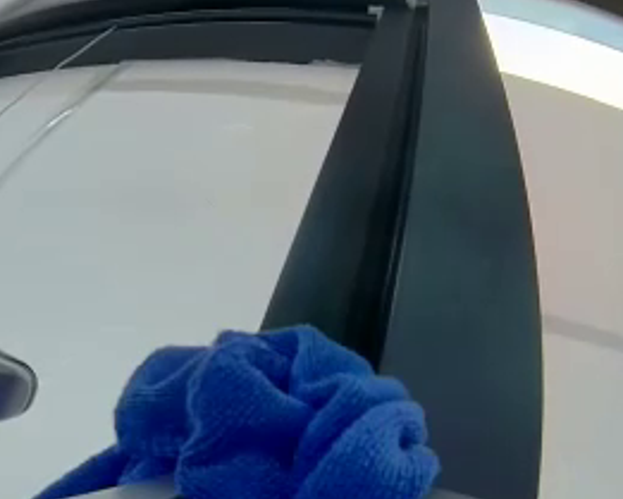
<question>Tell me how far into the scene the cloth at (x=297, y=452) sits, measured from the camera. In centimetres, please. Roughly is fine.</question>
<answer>It's about 8 centimetres away.</answer>
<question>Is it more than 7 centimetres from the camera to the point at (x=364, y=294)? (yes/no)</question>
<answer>Yes</answer>
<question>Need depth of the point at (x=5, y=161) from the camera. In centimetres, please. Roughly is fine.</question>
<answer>About 38 centimetres from the camera.</answer>
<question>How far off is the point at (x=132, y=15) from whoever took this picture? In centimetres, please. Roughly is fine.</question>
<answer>The depth is 45 centimetres.</answer>
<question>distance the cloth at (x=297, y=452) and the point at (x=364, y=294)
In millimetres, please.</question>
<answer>The distance is about 78 millimetres.</answer>
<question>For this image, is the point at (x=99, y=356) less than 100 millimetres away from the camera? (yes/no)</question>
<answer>No</answer>
